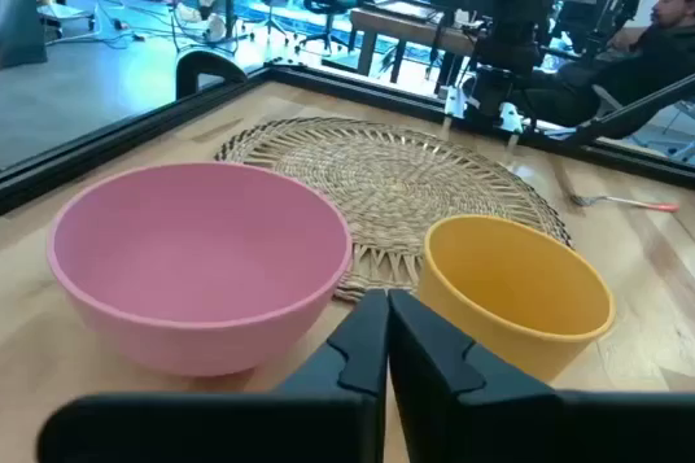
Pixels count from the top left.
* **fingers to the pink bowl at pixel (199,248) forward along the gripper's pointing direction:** 0.167 meters
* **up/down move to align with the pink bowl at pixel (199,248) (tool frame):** down 0.048 meters
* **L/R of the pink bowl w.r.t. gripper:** left
